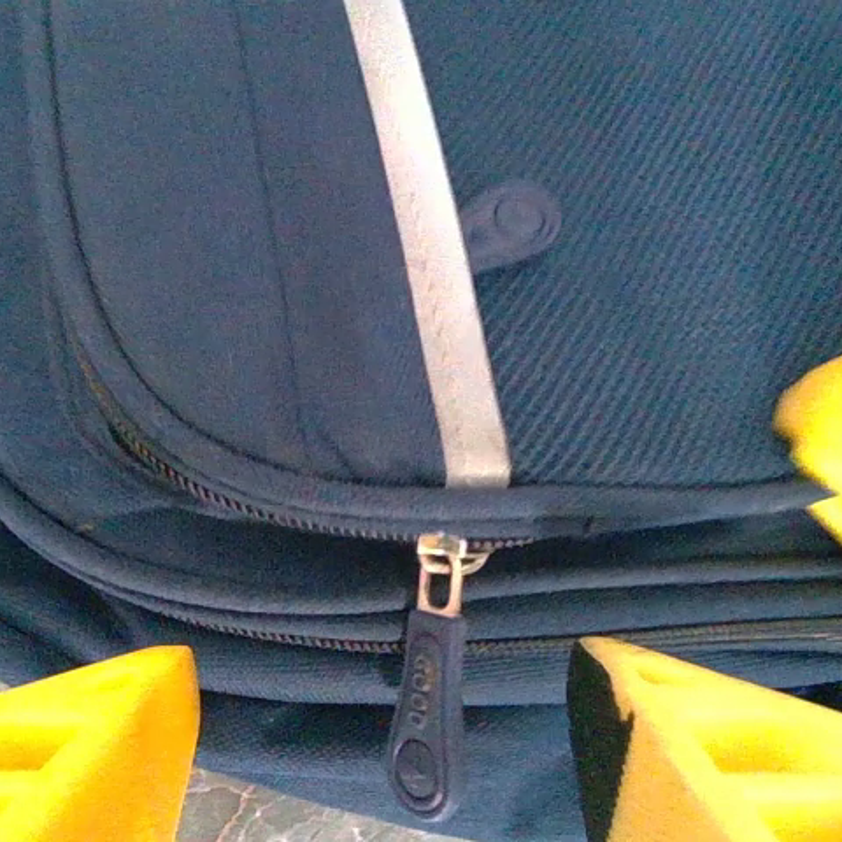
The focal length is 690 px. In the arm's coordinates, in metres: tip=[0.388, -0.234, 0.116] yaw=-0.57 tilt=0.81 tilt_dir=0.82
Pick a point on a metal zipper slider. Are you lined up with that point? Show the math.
Metal zipper slider: at (427, 728)
Spot straight below the gripper: (348, 675)
Offset right in the image ≈ 0.009 m
Offset up in the image ≈ -0.007 m
Image right, in the arm's axes = (cos(yaw), sin(yaw)) = (cos(-0.57), sin(-0.57)) = (0.842, -0.540)
Image up, in the arm's axes = (-sin(yaw), cos(yaw)) = (0.540, 0.842)
Move = offset right × image right + offset up × image up = 0.009 × (0.842, -0.540) + (-0.007) × (0.540, 0.842) = (0.004, -0.011) m
New position = tip + move = (0.388, -0.234) + (0.004, -0.011) = (0.392, -0.245) m
Distance to move = √(0.004² + (-0.011)²) = 0.012 m
Lined up (within 0.02 m)? 0.012 < 0.02, so yes
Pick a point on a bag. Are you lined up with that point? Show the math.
Bag: at (221, 381)
Spot straight below the gripper: (348, 675)
Offset right in the image ≈ -0.024 m
Offset up in the image ≈ 0.041 m
Image right, in the arm's axes = (cos(yaw), sin(yaw)) = (cos(-0.57), sin(-0.57)) = (0.842, -0.540)
Image up, in the arm's axes = (-sin(yaw), cos(yaw)) = (0.540, 0.842)
Move = offset right × image right + offset up × image up = -0.024 × (0.842, -0.540) + 0.041 × (0.540, 0.842) = (0.002, 0.047) m
New position = tip + move = (0.388, -0.234) + (0.002, 0.047) = (0.390, -0.187) m
Distance to move = √(0.002² + 0.047²) = 0.047 m
Lined up (within 0.02 m)? 0.047 ≥ 0.02, so no
